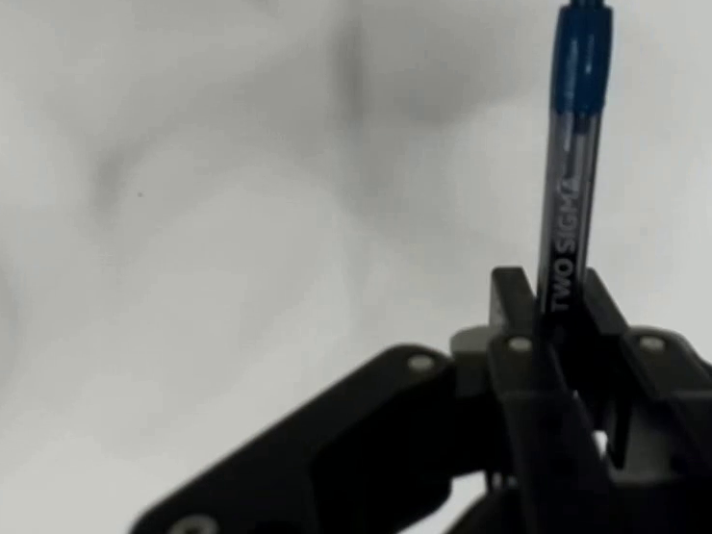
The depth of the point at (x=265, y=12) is 27.0 cm.
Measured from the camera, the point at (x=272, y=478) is 9.5 cm away.
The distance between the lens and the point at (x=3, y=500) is 36.5 cm.
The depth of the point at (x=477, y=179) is 29.1 cm.
